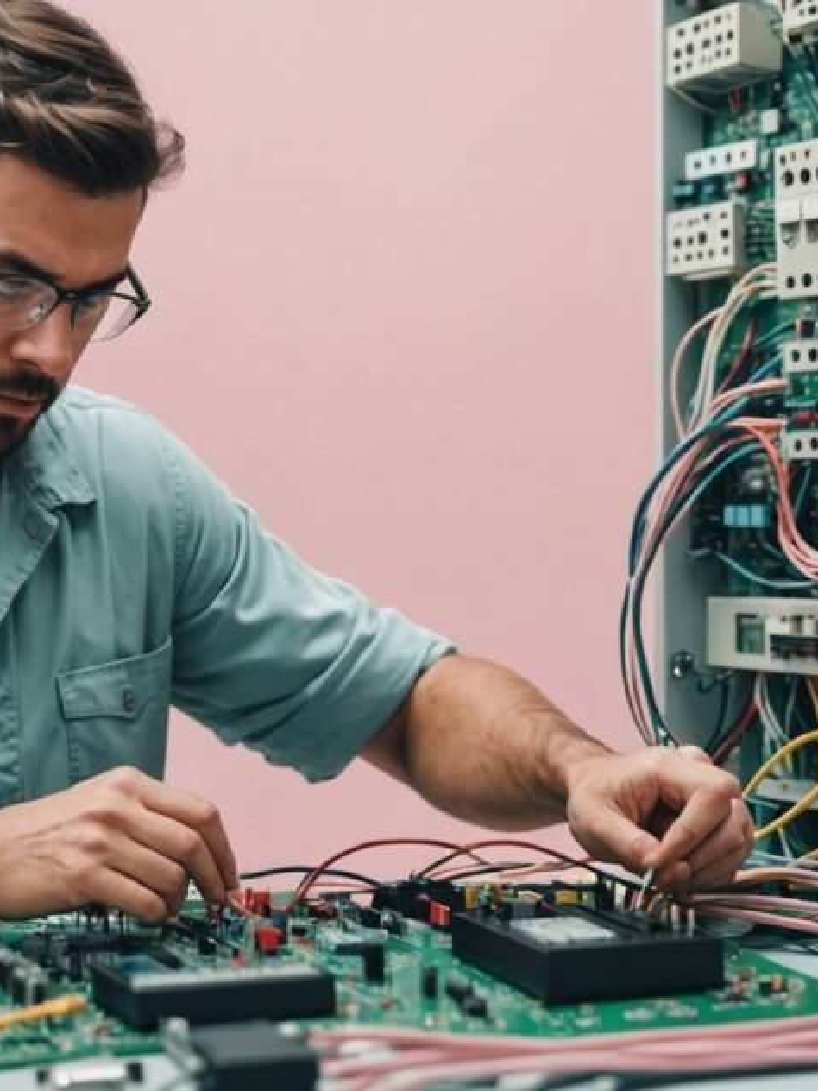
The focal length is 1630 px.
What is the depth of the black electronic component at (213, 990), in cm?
102.9
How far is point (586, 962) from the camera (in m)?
1.122
